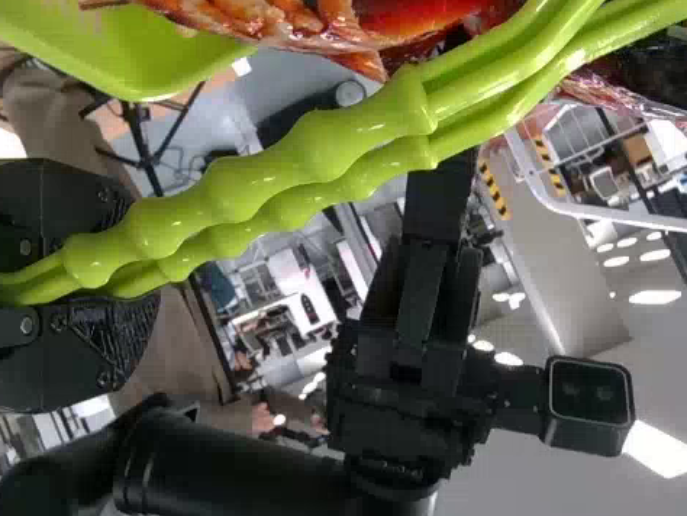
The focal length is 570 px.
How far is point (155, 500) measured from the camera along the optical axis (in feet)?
1.241

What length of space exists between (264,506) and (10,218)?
27.5 cm

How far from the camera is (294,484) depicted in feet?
1.216

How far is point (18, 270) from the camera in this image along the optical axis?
0.156m

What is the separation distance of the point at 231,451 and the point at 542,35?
342 millimetres

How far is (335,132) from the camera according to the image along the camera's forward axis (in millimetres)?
129

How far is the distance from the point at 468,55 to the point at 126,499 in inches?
14.84

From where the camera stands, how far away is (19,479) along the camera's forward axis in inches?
14.86

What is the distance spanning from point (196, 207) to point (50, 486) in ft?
1.086

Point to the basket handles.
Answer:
(307, 181)

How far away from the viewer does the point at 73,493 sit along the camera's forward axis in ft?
1.229

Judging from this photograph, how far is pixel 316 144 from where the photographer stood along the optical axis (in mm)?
130

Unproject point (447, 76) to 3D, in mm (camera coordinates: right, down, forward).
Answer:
(22, -39, 125)

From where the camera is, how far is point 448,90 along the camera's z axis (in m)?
0.125

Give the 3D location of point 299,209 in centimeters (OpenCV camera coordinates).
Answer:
(-1.1, -1.2, 13.7)
